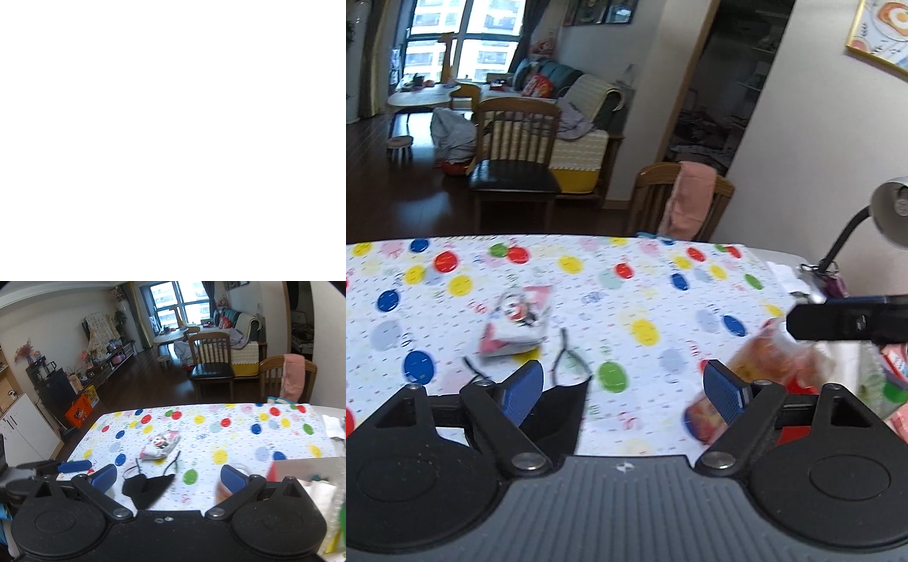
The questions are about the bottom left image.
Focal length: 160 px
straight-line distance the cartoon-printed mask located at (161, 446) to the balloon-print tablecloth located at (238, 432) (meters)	0.237
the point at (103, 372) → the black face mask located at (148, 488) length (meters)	3.071
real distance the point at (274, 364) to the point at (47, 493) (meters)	1.036
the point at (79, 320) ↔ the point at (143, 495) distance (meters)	3.601
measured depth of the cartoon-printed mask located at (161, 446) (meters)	0.473
